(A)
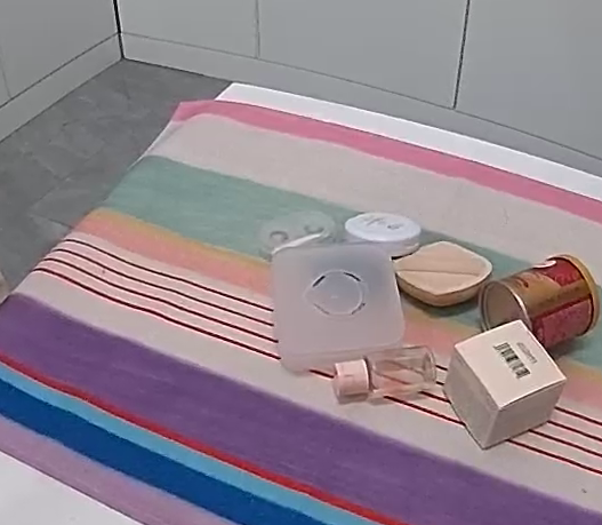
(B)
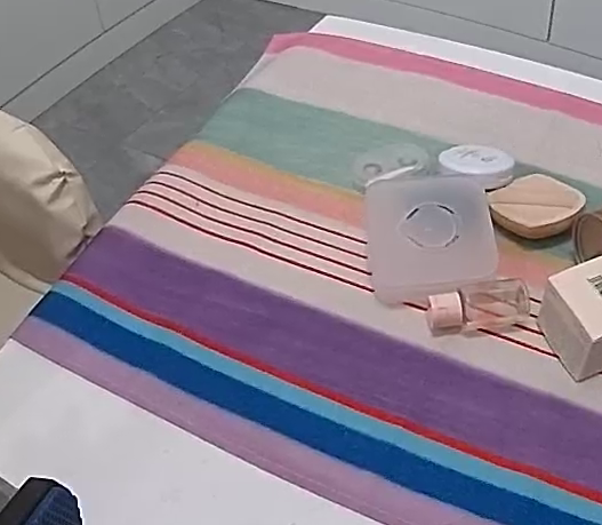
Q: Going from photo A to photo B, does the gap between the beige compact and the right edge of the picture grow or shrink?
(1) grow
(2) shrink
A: 2
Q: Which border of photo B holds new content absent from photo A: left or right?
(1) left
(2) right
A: 1
